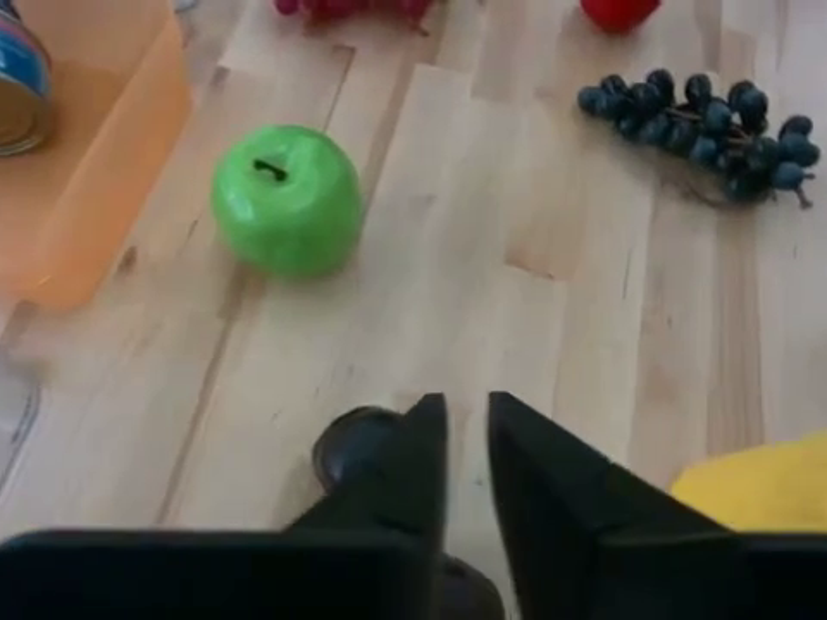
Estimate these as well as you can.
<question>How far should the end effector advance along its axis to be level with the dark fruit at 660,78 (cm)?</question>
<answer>29.9</answer>
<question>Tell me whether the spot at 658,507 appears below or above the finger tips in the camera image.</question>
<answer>below</answer>
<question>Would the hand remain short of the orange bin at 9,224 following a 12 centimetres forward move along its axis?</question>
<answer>yep</answer>
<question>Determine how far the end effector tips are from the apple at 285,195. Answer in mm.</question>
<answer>196</answer>
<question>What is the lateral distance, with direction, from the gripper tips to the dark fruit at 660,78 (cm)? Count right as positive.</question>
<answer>14.8</answer>
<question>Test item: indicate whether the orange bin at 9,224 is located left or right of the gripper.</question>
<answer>left</answer>
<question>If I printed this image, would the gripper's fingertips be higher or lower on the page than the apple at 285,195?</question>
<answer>lower</answer>
